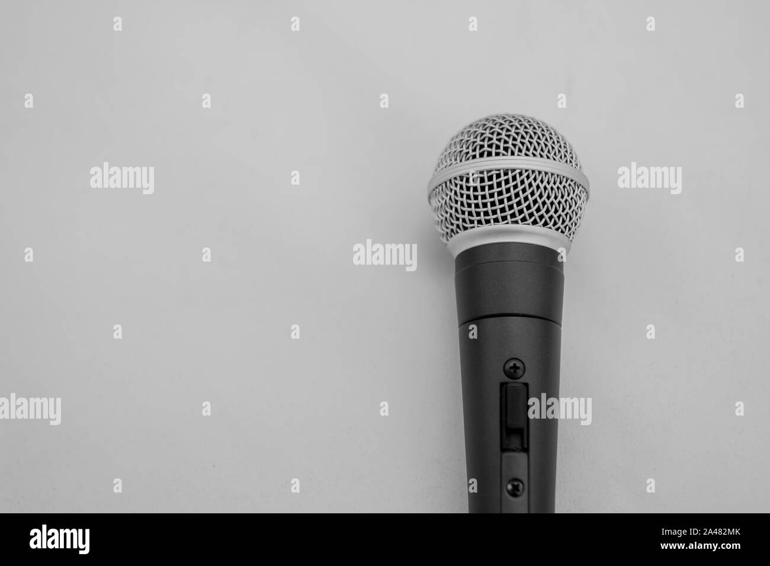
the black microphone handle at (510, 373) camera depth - 0.395 m
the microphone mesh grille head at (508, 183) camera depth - 0.399 m
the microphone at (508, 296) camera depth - 0.400 m
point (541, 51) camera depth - 0.513 m
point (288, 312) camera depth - 0.471 m
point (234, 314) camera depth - 0.472 m
